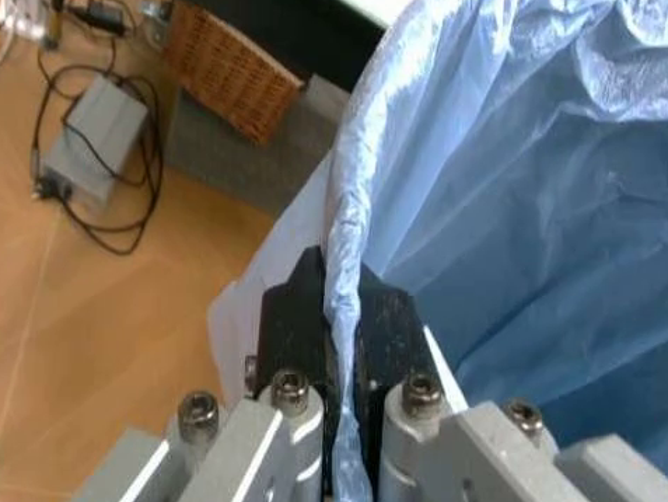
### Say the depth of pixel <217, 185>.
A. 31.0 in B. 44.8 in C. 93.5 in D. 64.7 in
B

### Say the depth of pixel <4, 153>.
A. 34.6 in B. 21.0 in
A

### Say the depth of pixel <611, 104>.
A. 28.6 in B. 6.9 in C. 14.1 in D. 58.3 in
B

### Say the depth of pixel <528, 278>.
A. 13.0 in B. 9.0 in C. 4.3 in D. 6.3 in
B

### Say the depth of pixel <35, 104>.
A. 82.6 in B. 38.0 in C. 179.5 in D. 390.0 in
B

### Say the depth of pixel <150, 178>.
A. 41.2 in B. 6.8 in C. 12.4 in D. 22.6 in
A

